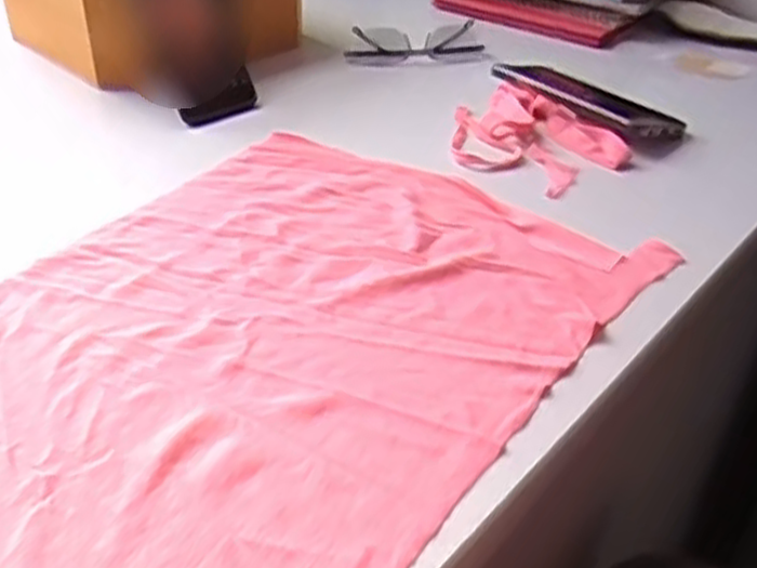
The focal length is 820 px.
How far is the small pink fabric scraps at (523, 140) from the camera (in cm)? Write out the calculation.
Edge pixels: (458, 107), (624, 168)
Actual size ≈ 13.9 cm
Size in pixels = √((624 - 458)² + (168 - 107)²) = 177 px
Distance = focal length × actual size / size in pixels = 820 × 13.9 / 177 = 64.4 cm
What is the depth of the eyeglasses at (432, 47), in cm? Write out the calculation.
Edge pixels: (342, 54), (485, 46)
Actual size ≈ 13.8 cm
Size in pixels = √((485 - 342)² + (54 - 46)²) = 143 px
Distance = focal length × actual size / size in pixels = 820 × 13.8 / 143 = 79.1 cm
